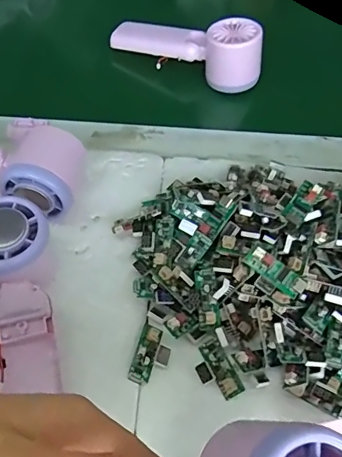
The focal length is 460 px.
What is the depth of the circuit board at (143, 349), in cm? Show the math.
Endpoints: (154, 326), (136, 383)
Real span ≈ 3.9 cm
Span in pixels = √((154 − 136)² + (383 − 326)²) = 60 px
Distance = focal length × real span ÷ span in pixels = 460 × 3.9 ÷ 60 = 29.9 cm
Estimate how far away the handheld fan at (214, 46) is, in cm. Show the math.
Endpoints: (109, 43), (263, 43)
Real span ≈ 16.4 cm
Span in pixels = 263 − 109 = 154 px
Distance = focal length × real span ÷ span in pixels = 460 × 16.4 ÷ 154 = 49.0 cm
